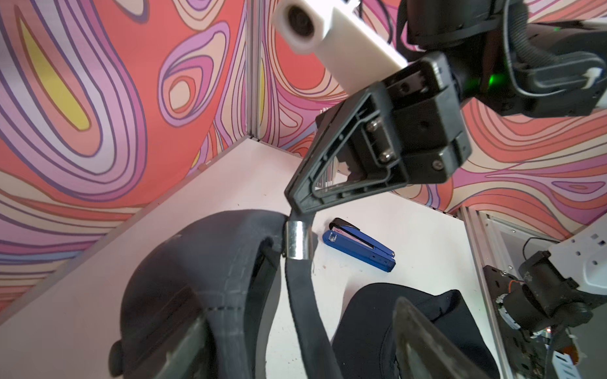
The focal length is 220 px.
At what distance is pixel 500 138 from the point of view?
0.545 meters

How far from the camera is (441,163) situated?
0.136 meters

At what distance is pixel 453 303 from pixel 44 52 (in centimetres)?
66.1

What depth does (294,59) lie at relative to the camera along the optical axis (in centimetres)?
63.4

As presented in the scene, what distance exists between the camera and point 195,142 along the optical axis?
587 mm

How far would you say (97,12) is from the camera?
0.322 meters

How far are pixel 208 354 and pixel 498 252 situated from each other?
2.335 feet

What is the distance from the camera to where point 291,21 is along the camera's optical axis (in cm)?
15.1

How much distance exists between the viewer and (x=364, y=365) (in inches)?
11.91

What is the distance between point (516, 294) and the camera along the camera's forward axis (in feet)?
1.337

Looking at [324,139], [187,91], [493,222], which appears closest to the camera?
[324,139]

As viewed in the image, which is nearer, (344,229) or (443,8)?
(443,8)

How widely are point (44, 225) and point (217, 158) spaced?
0.379 m

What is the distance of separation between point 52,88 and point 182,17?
0.261m

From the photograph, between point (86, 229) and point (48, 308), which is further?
point (86, 229)

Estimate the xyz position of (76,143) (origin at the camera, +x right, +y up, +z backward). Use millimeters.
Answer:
(-365, 70, -352)

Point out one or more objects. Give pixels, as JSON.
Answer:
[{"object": "strap", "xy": [304, 316]}]

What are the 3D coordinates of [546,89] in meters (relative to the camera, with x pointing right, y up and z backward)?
(0.184, 0.071, -0.164)
